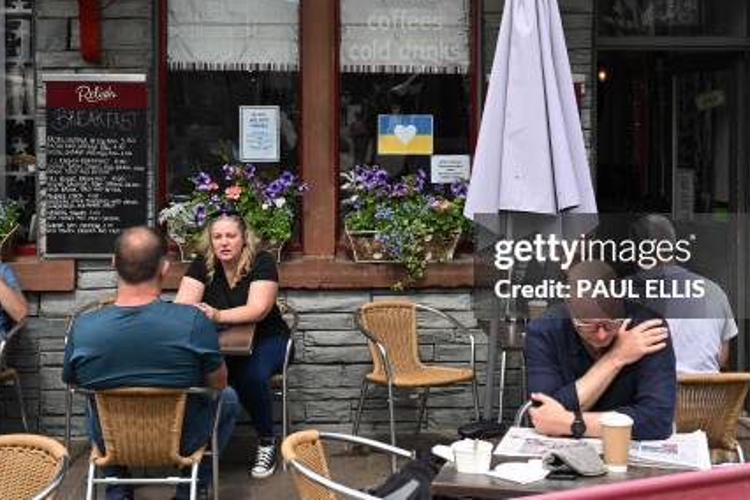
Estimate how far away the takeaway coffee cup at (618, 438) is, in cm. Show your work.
Edges: (615, 411), (615, 472)
Actual size ≈ 18.3 cm
Size in pixels = 472 − 411 = 61 px
Focal length ≈ 1070 px
Depth = focal length × actual size ÷ size in pixels = 1070 × 18.3 ÷ 61 = 321.0 cm
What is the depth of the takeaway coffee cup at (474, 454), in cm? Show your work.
Edges: (450, 448), (493, 448)
Actual size ≈ 12.9 cm
Size in pixels = 493 − 450 = 43 px
Depth = focal length × actual size ÷ size in pixels = 1070 × 12.9 ÷ 43 = 321.0 cm
